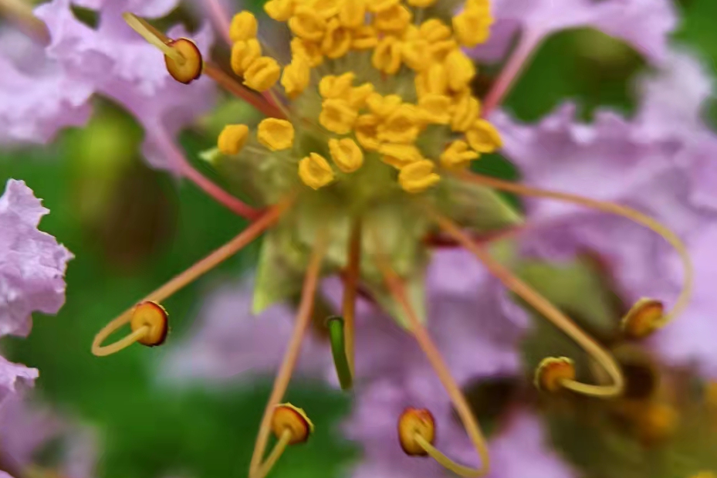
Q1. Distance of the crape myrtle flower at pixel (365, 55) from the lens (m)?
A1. 0.103 m

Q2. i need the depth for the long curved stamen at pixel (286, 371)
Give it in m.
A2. 0.099 m

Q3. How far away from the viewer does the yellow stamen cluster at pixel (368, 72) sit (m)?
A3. 0.104 m

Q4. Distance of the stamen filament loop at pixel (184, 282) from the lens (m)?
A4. 0.100 m

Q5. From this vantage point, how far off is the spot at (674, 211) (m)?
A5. 0.110 m

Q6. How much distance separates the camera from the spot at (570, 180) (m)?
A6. 0.109 m

